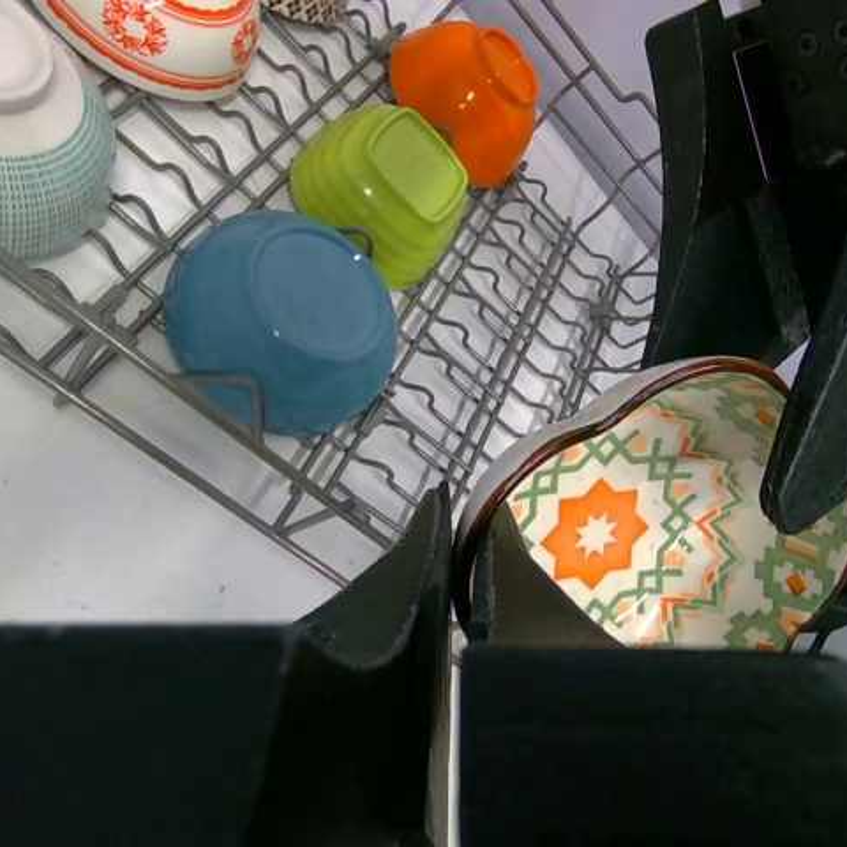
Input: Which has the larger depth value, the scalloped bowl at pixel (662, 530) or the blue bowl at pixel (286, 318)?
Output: the blue bowl
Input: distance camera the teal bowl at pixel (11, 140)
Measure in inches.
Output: 9.7 inches
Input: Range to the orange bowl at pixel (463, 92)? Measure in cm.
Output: 43.6 centimeters
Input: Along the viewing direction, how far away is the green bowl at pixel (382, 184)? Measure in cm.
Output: 37.2 centimeters
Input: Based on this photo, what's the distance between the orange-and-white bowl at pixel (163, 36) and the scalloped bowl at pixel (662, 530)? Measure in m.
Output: 0.319 meters
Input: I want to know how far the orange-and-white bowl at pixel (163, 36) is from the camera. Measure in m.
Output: 0.316 meters
